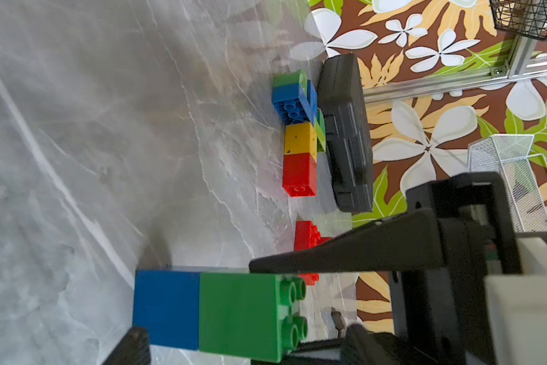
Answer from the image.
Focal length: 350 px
1. Forward distance along the gripper's pointing direction, fingertips to the green brick located at 253,324?
A. 5.4 centimeters
B. 3.8 centimeters
B. 3.8 centimeters
2. How far away from the fingertips is the square blue brick located at 165,296?
A. 17.2 centimeters
B. 8.4 centimeters
C. 4.1 centimeters
D. 35.4 centimeters
B. 8.4 centimeters
3. What's the left-right separation from the fingertips to the green brick located at 253,324? (in centimetres)
Right by 0.3 centimeters
